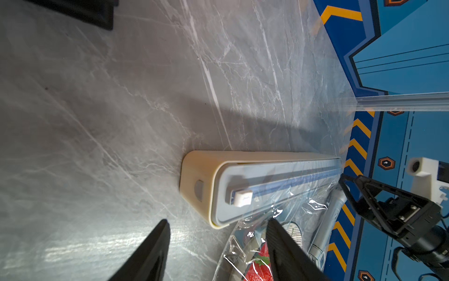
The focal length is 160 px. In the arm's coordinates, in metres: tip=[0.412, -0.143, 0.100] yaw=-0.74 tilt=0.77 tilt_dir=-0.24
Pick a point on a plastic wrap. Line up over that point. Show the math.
Plastic wrap: at (244, 262)
Going straight down, the gripper lands at: (166, 183)
Offset right in the image ≈ 0.081 m
Offset up in the image ≈ -0.108 m
Image right, in the arm's axes = (cos(yaw), sin(yaw)) = (cos(-0.74), sin(-0.74)) = (0.738, -0.674)
Image up, in the arm's axes = (-sin(yaw), cos(yaw)) = (0.674, 0.738)
Move = offset right × image right + offset up × image up = 0.081 × (0.738, -0.674) + (-0.108) × (0.674, 0.738) = (-0.013, -0.134) m
Goal = tip + move = (0.412, -0.143) + (-0.013, -0.134) = (0.399, -0.277) m
Length of the move = √((-0.013)² + (-0.134)²) = 0.135 m
Lined up to begin with (within 0.02 m)? 0.135 ≥ 0.02, so no
